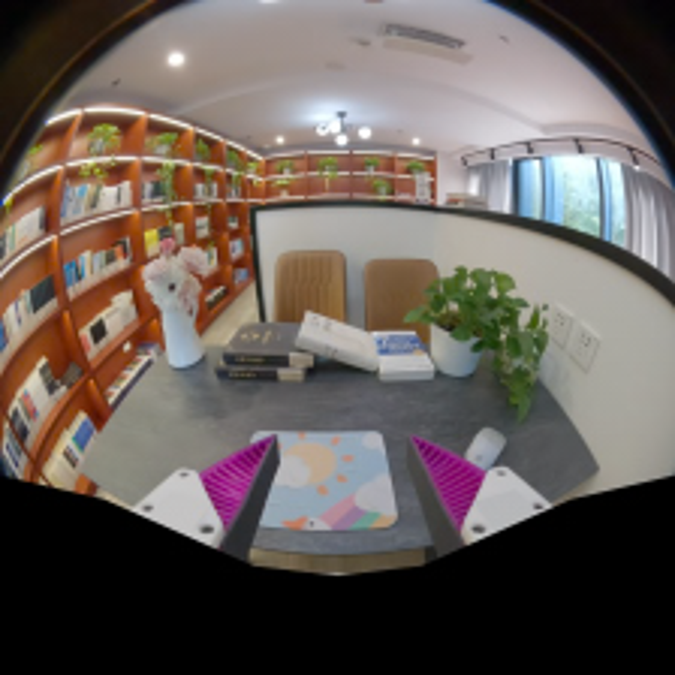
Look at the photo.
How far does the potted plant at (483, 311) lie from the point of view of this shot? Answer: About 47.9 cm.
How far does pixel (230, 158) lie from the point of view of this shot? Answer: About 274.2 cm.
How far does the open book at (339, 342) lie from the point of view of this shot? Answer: About 65.4 cm.
